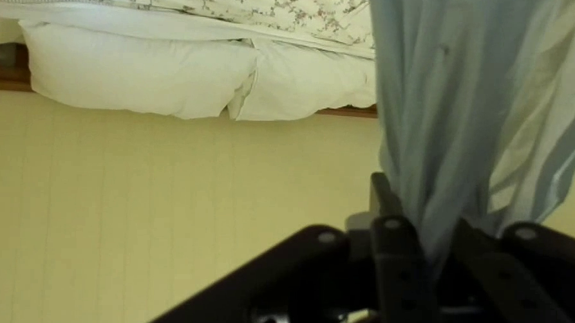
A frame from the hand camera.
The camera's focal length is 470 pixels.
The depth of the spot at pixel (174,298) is 1.72 meters.
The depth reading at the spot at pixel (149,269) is 1.71 meters.
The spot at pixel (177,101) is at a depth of 1.59 meters.
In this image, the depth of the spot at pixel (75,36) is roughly 1.34 meters.
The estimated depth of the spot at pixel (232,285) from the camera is 0.10 meters.
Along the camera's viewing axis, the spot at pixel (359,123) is 2.20 meters out.
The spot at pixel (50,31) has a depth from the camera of 1.32 meters.
